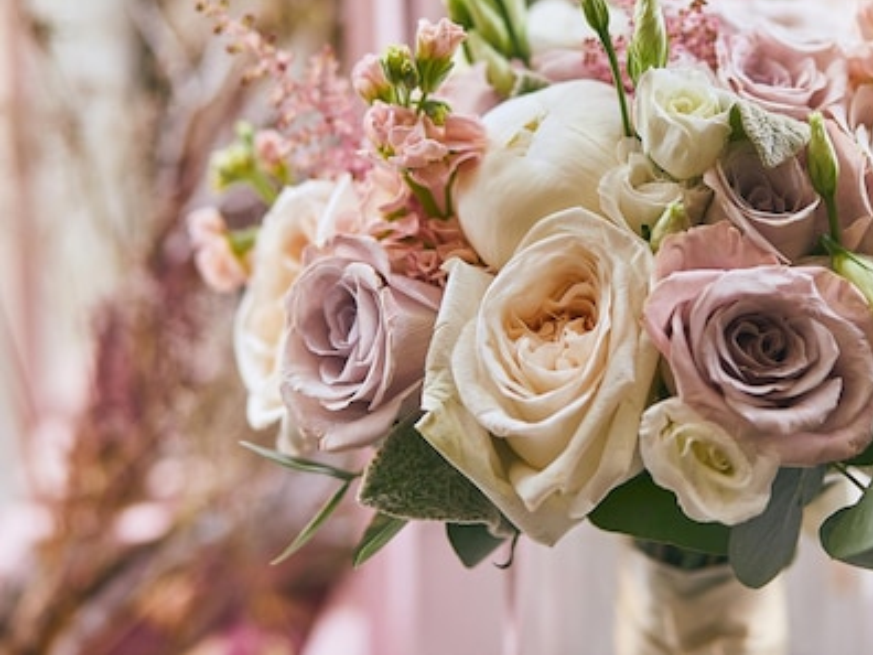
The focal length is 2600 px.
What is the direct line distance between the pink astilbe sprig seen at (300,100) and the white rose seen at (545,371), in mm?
The direct distance between the pink astilbe sprig seen at (300,100) and the white rose seen at (545,371) works out to 134 millimeters.
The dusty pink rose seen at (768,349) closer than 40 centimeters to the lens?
No.
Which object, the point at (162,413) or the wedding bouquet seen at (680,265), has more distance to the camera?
Out of the point at (162,413) and the wedding bouquet seen at (680,265), the one further from the camera is the point at (162,413).
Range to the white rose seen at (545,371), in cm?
Seen from the camera, the white rose seen at (545,371) lies at a depth of 65 centimeters.
